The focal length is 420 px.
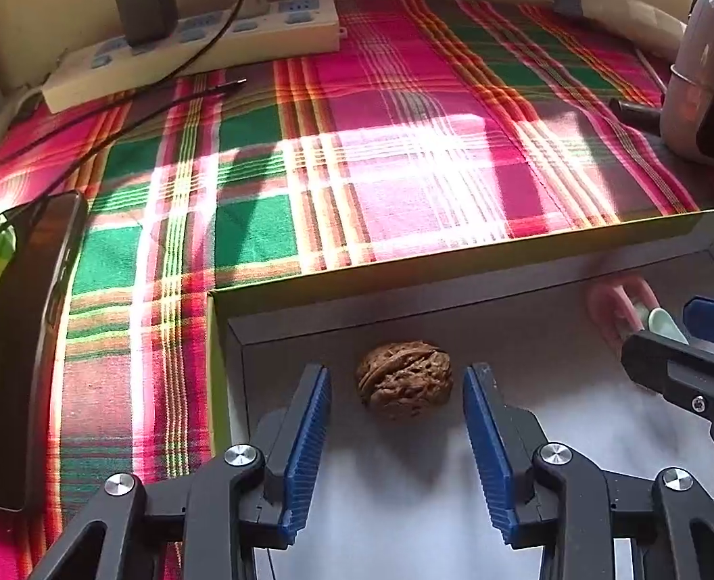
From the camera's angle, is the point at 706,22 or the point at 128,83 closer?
the point at 706,22

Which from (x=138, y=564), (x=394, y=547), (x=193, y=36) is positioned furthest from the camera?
(x=193, y=36)

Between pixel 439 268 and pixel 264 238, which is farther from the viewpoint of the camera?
pixel 264 238

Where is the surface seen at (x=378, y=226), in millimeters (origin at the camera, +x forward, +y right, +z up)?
(179, 9, 28)

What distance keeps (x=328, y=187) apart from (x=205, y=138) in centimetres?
8.9

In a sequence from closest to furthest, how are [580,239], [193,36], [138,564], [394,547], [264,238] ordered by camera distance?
[138,564] < [394,547] < [580,239] < [264,238] < [193,36]

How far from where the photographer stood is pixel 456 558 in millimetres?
107

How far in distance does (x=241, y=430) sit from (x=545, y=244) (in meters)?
0.118

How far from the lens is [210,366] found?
0.352ft

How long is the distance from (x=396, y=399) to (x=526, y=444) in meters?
0.042

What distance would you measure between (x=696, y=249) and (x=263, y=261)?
213 millimetres

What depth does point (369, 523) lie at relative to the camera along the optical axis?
0.114 metres

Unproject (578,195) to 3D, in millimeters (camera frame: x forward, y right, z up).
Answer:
(191, 115, 49)

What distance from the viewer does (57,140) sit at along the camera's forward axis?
0.236 metres

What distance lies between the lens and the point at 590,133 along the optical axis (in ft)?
0.732

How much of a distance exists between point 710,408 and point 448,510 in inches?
3.34

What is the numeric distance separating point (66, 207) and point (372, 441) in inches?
7.33

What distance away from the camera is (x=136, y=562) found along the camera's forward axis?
0.182 feet

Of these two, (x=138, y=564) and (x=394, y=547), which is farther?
(x=394, y=547)

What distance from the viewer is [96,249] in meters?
0.176

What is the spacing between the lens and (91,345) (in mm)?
149

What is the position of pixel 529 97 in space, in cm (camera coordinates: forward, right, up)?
(23.9, 11.3, 12.8)

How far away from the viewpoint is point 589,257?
5.75 inches
